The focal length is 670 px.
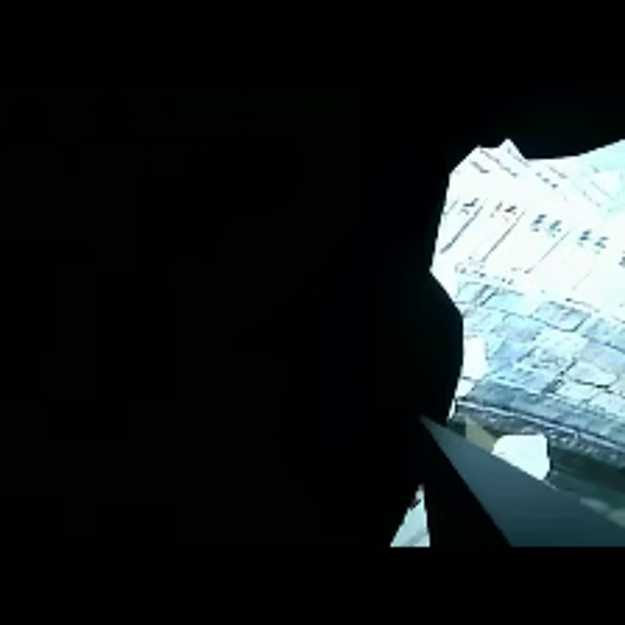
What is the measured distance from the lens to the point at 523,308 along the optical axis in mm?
304

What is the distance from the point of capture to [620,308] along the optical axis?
0.291 meters

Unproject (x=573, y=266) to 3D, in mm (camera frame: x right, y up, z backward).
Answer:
(123, 25, -293)

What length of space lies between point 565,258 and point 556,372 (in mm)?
53

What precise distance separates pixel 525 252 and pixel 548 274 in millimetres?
14

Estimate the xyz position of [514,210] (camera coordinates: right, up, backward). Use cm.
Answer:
(9.8, 5.0, -29.4)

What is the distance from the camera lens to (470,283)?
0.308m

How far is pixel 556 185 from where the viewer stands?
28.7cm

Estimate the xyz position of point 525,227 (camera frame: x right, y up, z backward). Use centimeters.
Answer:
(10.3, 4.2, -29.5)

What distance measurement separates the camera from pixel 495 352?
313 mm

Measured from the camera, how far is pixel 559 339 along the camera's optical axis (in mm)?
303

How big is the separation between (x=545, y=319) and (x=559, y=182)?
6.1 centimetres

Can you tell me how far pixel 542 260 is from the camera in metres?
0.296

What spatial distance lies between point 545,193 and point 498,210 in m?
0.021

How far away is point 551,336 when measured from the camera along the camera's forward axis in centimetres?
30.3

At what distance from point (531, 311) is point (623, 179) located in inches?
2.61

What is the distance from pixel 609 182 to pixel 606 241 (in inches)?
0.97

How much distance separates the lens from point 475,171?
0.961ft
